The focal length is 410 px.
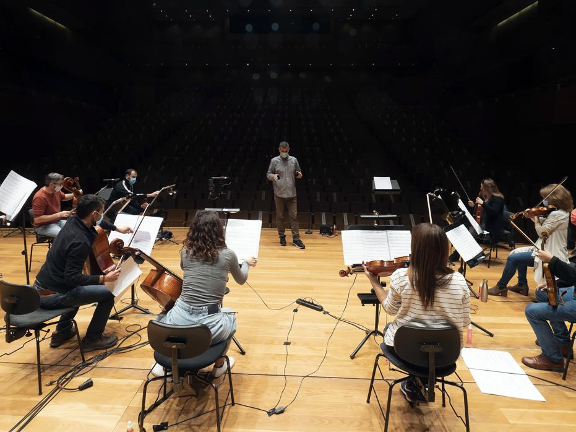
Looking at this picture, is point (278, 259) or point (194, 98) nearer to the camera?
point (278, 259)

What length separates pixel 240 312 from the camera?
4243mm

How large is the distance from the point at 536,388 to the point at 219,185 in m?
6.36

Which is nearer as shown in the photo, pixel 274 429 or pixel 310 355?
pixel 274 429

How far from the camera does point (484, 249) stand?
6967mm

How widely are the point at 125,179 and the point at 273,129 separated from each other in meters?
7.55

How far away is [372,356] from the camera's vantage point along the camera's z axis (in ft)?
11.4

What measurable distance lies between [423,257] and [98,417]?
7.38ft

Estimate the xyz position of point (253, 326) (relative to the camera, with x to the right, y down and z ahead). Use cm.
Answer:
(-33, 107, 395)

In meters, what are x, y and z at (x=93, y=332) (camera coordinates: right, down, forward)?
(-1.63, 0.98, 3.37)

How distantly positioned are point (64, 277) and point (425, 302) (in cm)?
246

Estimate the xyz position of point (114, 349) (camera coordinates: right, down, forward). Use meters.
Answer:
(-1.47, 1.13, 3.40)

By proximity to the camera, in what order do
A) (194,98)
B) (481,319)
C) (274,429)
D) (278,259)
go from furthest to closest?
1. (194,98)
2. (278,259)
3. (481,319)
4. (274,429)

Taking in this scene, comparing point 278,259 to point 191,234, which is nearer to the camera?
point 191,234

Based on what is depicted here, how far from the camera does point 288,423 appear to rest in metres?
2.60

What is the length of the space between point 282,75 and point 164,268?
1899 centimetres

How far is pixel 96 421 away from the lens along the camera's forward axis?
2535 mm

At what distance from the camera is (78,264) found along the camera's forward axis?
291 cm

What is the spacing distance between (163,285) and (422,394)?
198cm

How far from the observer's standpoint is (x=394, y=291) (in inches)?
97.2

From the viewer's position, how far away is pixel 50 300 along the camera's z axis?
2.97m

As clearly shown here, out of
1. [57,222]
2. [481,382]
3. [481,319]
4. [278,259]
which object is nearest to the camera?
[481,382]

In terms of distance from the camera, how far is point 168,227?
815 cm
